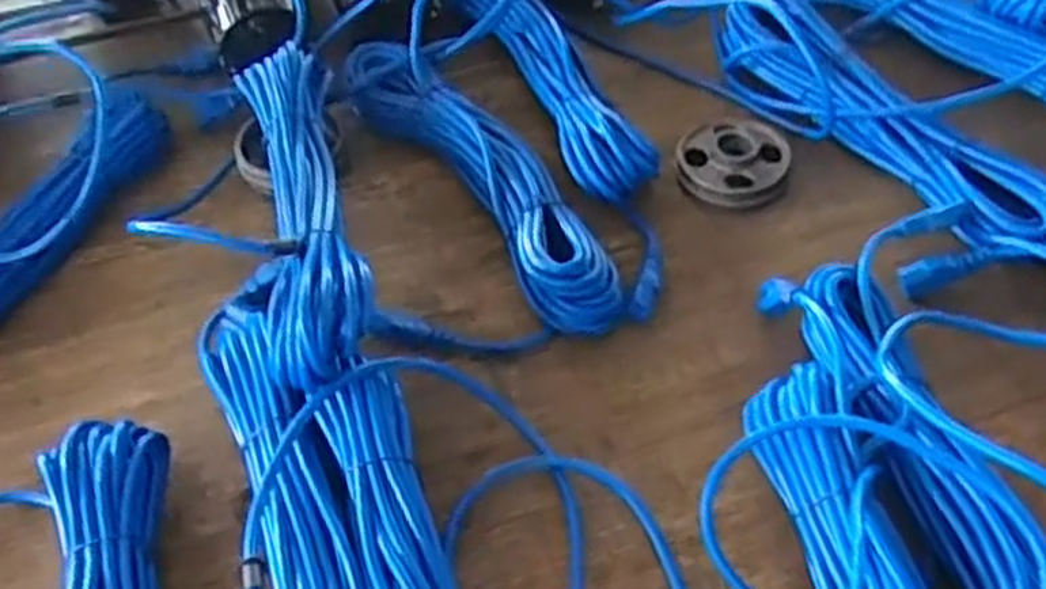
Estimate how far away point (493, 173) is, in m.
0.791
